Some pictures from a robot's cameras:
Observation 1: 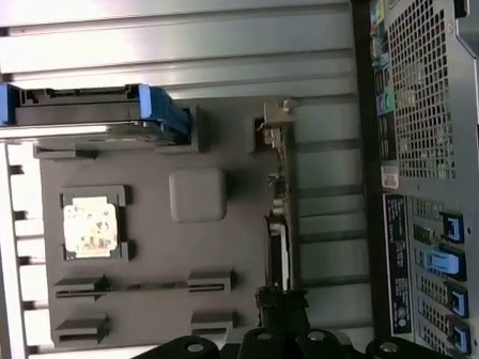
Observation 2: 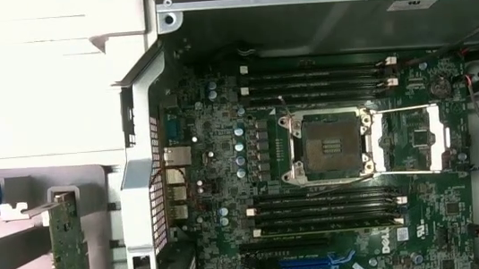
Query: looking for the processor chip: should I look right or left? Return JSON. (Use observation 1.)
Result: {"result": "left"}
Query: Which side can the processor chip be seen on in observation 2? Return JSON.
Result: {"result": "right"}
